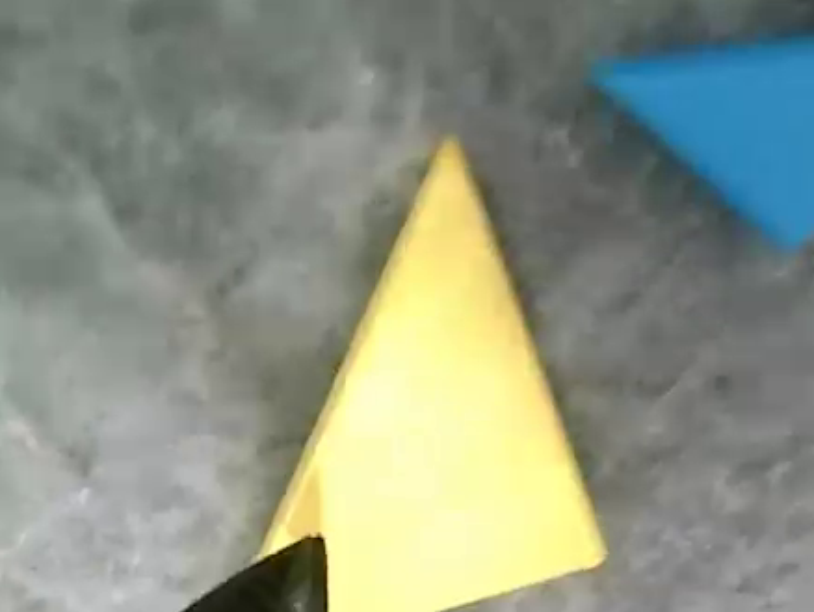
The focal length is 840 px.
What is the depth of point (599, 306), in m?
0.118
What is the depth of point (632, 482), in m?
0.138
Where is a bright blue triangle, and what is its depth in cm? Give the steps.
Pixel: (785, 119)
Edges: (779, 40), (805, 239)
Size in pixels = sqrt((805 - 779)**2 + (239 - 40)**2) = 201 px
Physical size ~ 2.4 cm
Distance from the camera = focal length * physical size / size in pixels = 840 * 2.4 / 201 = 10.0 cm
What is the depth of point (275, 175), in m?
0.104
